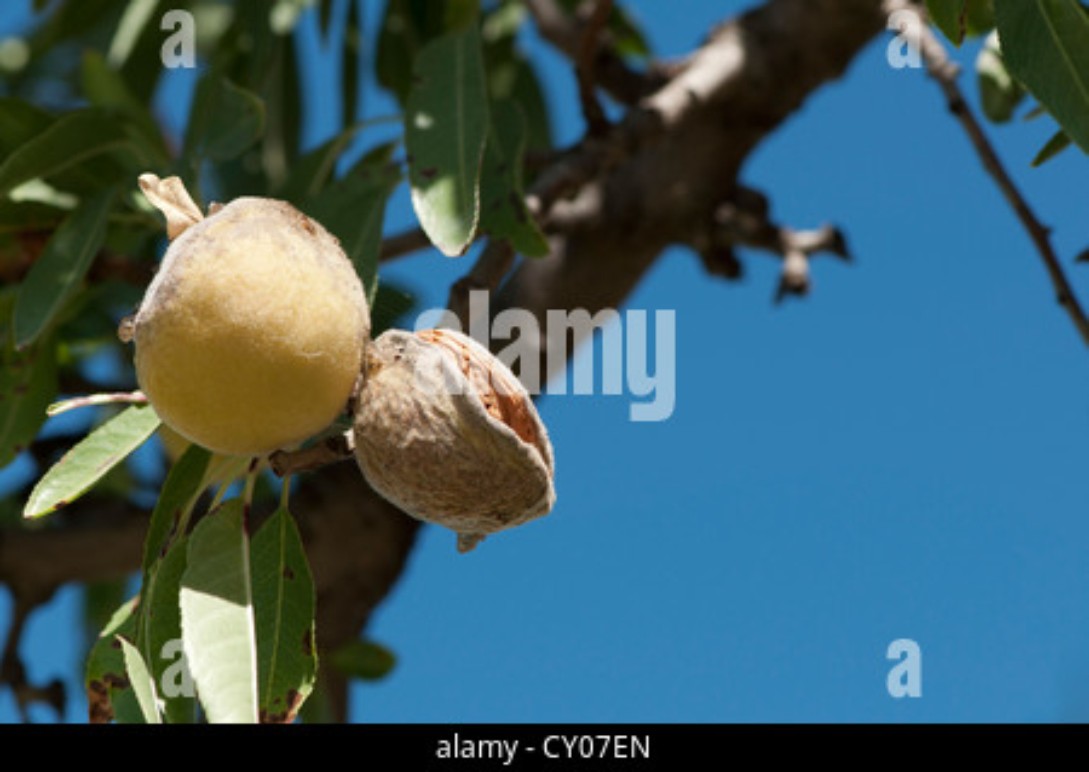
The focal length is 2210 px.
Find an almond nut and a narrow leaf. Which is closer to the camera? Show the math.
Almond nut: pixel (451, 434), depth ≈ 34.7 cm
Narrow leaf: pixel (446, 139), depth ≈ 40.4 cm
Compare the depths: 34.7 < 40.4
Closer: almond nut
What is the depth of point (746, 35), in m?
0.54
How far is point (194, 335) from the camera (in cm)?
33.5
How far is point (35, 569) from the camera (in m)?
0.54
